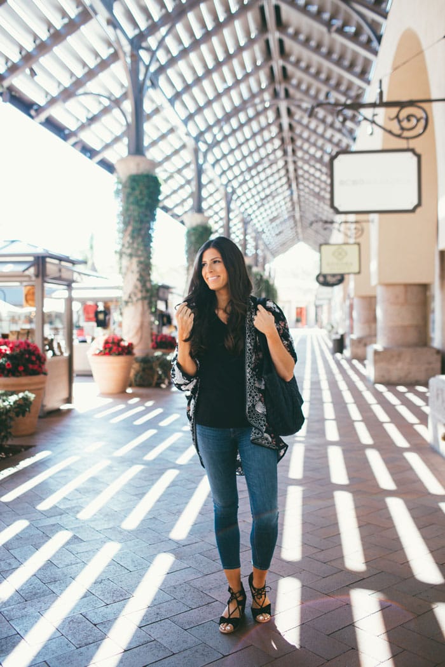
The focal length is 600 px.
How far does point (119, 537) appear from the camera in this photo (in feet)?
11.1

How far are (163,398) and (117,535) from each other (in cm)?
612

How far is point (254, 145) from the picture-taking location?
21328 mm

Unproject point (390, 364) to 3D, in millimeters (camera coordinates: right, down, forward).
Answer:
(3042, 571, 10969)

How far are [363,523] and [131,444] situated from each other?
116 inches

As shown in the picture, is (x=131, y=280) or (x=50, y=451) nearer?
(x=50, y=451)

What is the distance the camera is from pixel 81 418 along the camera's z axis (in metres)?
7.60

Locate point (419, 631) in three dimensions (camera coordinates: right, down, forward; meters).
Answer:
(0.76, 1.15, 2.33)

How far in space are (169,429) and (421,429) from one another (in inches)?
110

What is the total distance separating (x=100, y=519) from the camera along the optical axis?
371 cm

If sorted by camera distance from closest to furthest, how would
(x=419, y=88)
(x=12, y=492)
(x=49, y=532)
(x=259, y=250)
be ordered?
1. (x=49, y=532)
2. (x=12, y=492)
3. (x=419, y=88)
4. (x=259, y=250)

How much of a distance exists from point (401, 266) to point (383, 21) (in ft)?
12.8

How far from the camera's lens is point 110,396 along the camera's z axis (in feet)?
32.3

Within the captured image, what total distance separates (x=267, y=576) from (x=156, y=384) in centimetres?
851

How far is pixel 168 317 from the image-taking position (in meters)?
17.6

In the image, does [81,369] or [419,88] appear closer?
[419,88]

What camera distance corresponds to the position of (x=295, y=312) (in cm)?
6656

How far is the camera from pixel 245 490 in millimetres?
4418

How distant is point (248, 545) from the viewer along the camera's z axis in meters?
3.28

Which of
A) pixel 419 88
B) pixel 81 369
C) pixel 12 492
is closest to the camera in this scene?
pixel 12 492

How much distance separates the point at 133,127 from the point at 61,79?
2517mm

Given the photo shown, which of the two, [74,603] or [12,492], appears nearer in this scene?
[74,603]

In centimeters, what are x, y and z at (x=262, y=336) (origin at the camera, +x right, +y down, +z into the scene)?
(16, 1, 235)
